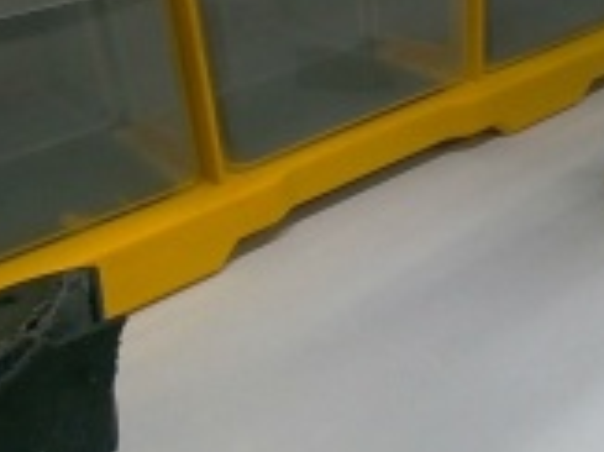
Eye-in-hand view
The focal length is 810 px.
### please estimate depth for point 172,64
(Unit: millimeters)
around 248 millimeters

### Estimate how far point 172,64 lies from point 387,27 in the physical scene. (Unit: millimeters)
around 84 millimeters

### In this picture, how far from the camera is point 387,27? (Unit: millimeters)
around 290 millimeters

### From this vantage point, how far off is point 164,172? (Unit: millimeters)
around 263 millimeters

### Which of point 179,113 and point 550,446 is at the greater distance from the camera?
point 179,113

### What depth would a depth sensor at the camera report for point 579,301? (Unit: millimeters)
around 236 millimeters

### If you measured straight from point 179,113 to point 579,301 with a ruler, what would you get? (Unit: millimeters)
around 136 millimeters

